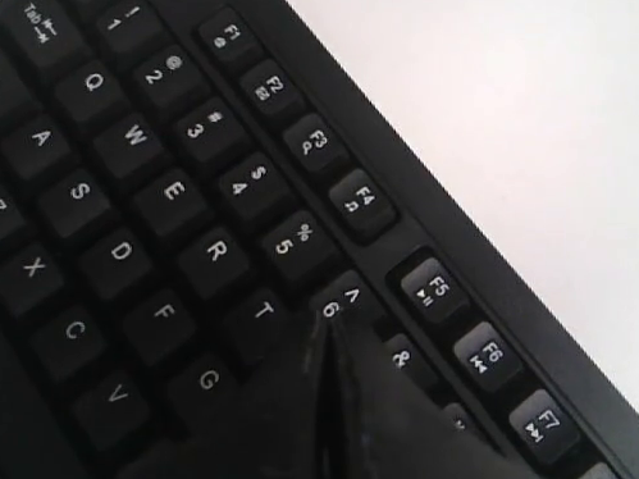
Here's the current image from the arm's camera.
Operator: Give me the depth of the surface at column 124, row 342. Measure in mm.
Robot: 152
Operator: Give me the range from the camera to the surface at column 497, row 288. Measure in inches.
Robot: 6.1
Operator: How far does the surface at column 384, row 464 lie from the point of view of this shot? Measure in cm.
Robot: 6.7
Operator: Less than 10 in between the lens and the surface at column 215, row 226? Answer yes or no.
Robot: Yes
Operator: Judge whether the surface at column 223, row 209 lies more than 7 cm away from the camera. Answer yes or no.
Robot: Yes
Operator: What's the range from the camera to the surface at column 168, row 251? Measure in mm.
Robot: 157
